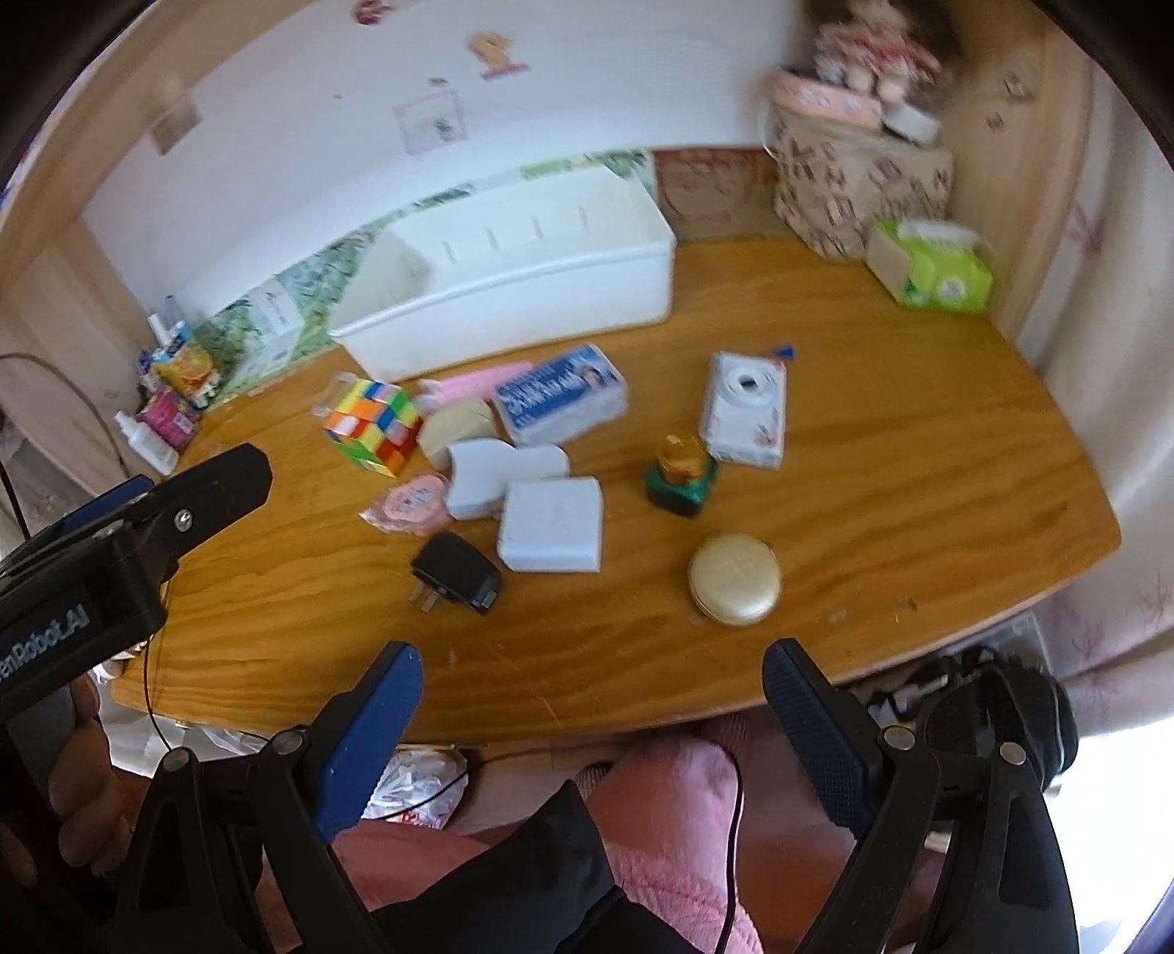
Which way should a virtual pan shift the view, left or right, so that the colour cube seen at (373, 426) drifts toward the centre?
Answer:
left
If the black plug rolls and bumps the gold round compact, does the gold round compact get pushed right or left as the camera sees it?
Answer:
right
Consider two statements: the gold round compact is to the right of the black plug, and the gold round compact is to the left of the black plug. Which statement holds, the first claim or the second claim?
Answer:
the first claim
